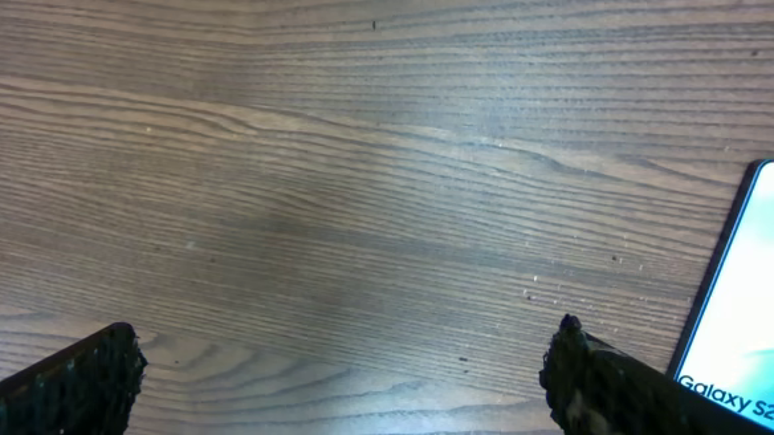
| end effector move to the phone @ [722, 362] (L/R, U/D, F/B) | Right by 23 cm, then down by 13 cm, then forward by 12 cm. |
